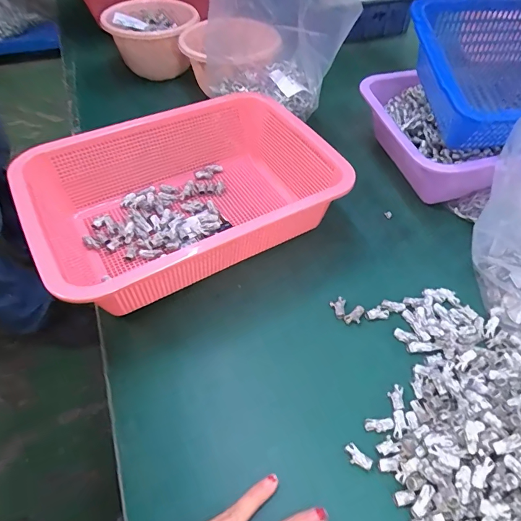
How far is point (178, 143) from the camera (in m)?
0.396
